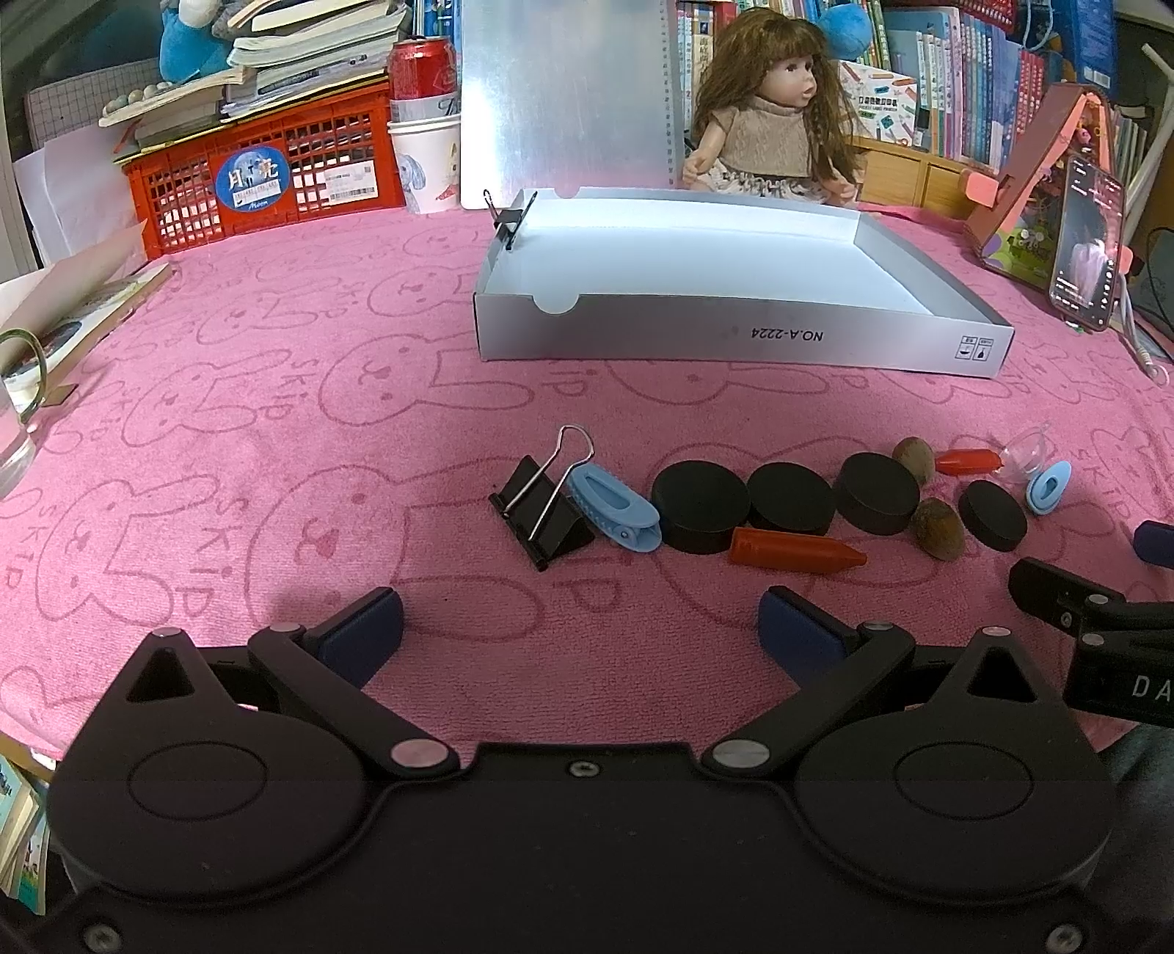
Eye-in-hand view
Going straight from the grey cardboard tray seen at [735, 338] to the small binder clip seen at [507, 218] covers 7.1 inches.
Depth comparison of the small binder clip seen at [507, 218] and the orange crayon: the farther is the small binder clip.
To grasp the blue hair clip seen at [618, 511], the gripper must open about 0.6 inches.
The distance separating the orange crayon seen at [797, 550] and the blue hair clip seen at [618, 511] is roughly 2.3 inches.
A ruler laid along the blue hair clip seen at [618, 511] would read about 1.5 inches.
Looking at the grey cardboard tray and the black binder clip seen at [543, 515], the one further back is the grey cardboard tray.
